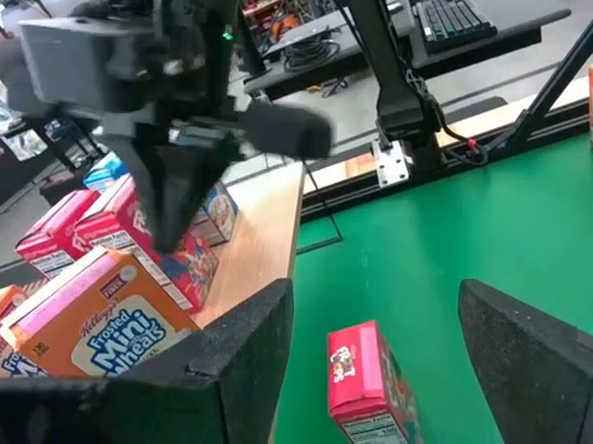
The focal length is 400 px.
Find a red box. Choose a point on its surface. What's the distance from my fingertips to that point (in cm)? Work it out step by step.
Where the fingertips would meet: at (377, 295), depth ≈ 11.0 cm
Red box: at (110, 227), depth ≈ 30.9 cm
Forward = object depth − fingertip depth = 30.9 − 11.0 = 19.9 cm
Right of the fingertips ≈ -18.9 cm
Down from the fingertips ≈ -1.8 cm
Straight-line distance = √(forward² + right² + down²) = √(19.9² + (-18.9)² + (-1.8)²) = 27.5 cm
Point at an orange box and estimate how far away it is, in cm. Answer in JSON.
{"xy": [99, 321], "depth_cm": 23.7}
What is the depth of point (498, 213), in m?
0.539
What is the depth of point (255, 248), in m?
0.421
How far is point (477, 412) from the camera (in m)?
0.354
